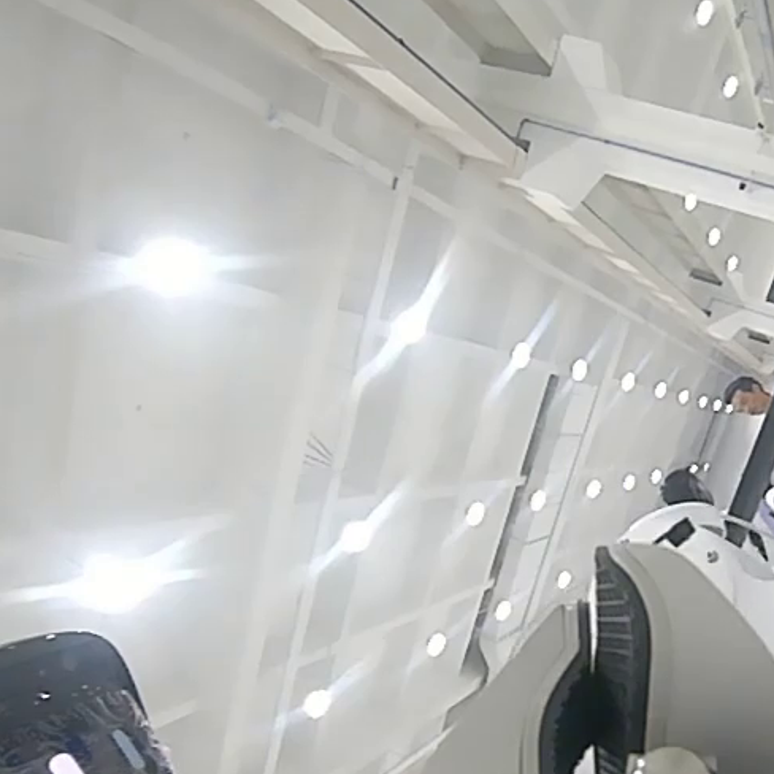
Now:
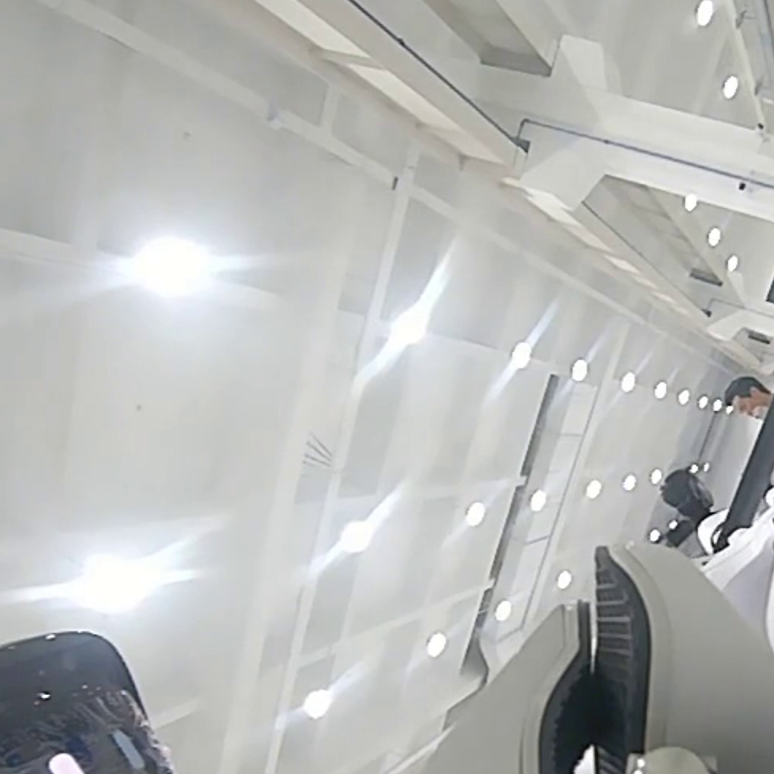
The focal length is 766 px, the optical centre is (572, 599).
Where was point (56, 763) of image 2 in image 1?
[56, 763]
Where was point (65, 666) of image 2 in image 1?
[65, 667]
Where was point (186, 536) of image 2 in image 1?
[186, 537]
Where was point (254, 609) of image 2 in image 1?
[254, 609]
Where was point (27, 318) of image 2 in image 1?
[27, 318]
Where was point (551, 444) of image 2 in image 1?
[550, 444]
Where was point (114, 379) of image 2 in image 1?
[114, 379]
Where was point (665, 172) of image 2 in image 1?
[665, 171]
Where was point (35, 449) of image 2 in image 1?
[35, 449]
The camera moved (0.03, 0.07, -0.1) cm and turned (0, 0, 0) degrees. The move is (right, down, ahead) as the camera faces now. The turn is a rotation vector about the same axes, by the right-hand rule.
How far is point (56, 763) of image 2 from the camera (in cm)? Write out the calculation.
Match in image 1: (56, 763)
Lens distortion: too large to triangulate
Estimated depth: about 55.4 cm
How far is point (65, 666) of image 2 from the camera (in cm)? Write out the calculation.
Match in image 1: (65, 667)
Lens distortion: too large to triangulate
Estimated depth: about 59.8 cm
